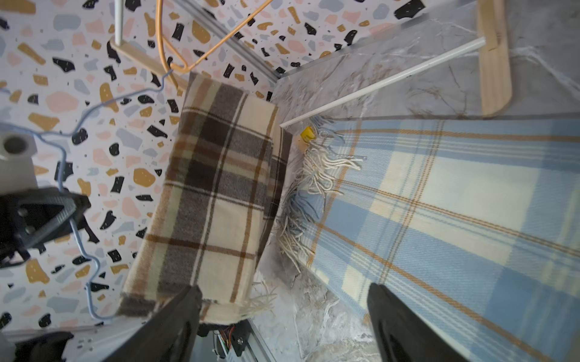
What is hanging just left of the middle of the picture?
It is a brown and cream plaid scarf.

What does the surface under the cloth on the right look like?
Grey, marble-patterned surface

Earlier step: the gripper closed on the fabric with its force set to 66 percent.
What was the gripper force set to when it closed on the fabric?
The gripper force was set to 66 percent.

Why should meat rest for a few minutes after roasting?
Resting lets the juices settle back into the meat so it stays moist when cut.

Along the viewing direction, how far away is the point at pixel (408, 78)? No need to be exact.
The point at pixel (408, 78) sits about 39 centimetres away.

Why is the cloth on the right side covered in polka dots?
It isn't; it has a plaid pattern.

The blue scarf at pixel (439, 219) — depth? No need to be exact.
It's 27 centimetres away.

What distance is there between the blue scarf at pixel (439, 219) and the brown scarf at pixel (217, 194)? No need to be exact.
Close to 33 centimetres.

